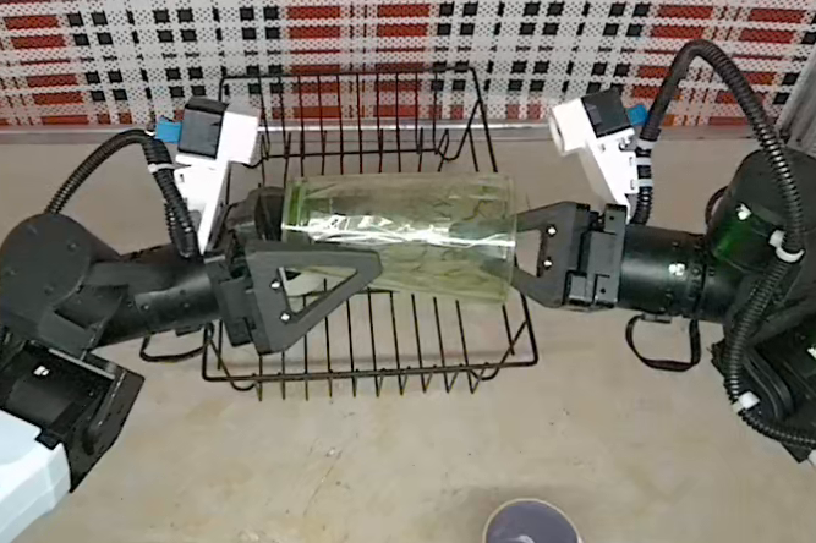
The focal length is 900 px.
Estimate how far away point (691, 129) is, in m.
1.262
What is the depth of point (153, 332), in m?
0.579
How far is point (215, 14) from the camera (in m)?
1.152
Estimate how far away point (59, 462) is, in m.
0.529
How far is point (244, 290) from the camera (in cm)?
52.2
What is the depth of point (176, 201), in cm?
54.9
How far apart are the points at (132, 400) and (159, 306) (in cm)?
7.0
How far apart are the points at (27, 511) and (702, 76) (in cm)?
104.4
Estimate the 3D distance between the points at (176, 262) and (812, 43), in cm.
97.4
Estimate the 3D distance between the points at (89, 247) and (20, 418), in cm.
11.9
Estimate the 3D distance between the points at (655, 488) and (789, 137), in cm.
59.7
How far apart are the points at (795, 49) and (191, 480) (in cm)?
94.1
